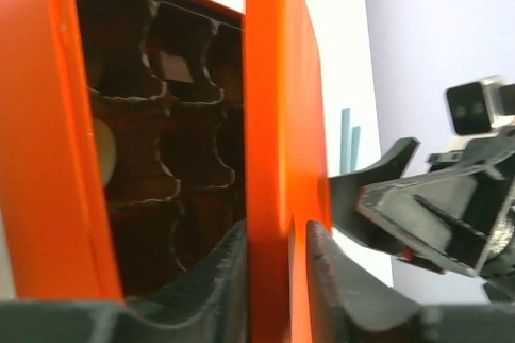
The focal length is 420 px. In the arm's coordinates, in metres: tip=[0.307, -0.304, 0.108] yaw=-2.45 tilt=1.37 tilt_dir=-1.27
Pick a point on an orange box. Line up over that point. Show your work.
Orange box: at (123, 83)
Going straight down, the gripper lands at: (277, 231)
Error right in the picture ≈ -0.018 m
Error up in the picture ≈ 0.067 m
Picture right, in the arm's axes = (cos(yaw), sin(yaw)) = (cos(-2.45), sin(-2.45)) = (-0.770, -0.638)
Picture up, in the arm's axes = (-sin(yaw), cos(yaw)) = (0.638, -0.770)
Move = error right × picture right + error up × picture up = -0.018 × (-0.770, -0.638) + 0.067 × (0.638, -0.770) = (0.057, -0.040) m
Target = tip + move = (0.307, -0.304) + (0.057, -0.040) = (0.364, -0.344) m
Distance to move = √(0.057² + (-0.040)²) = 0.070 m
Lined up already (within 0.02 m)? 0.070 ≥ 0.02, so no
